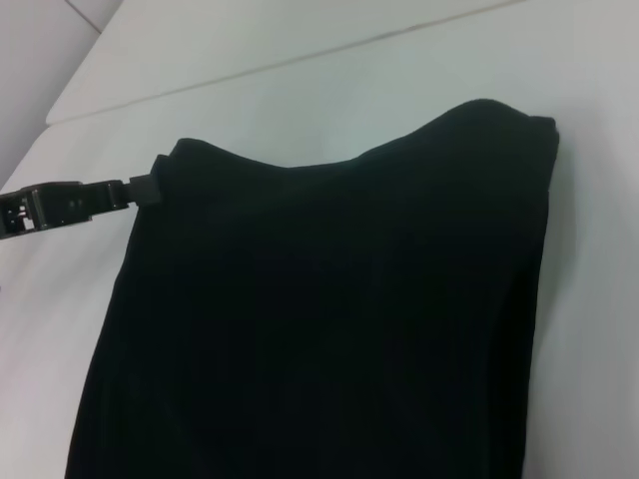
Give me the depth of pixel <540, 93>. 32.2cm
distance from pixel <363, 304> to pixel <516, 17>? 20.3cm
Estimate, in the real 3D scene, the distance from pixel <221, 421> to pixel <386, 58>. 26.5cm
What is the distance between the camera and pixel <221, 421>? 31.5cm
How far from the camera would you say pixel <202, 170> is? 43.4cm
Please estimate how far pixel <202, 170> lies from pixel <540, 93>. 23.2cm
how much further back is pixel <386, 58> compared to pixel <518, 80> 8.6cm
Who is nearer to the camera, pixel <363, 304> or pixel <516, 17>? pixel <363, 304>
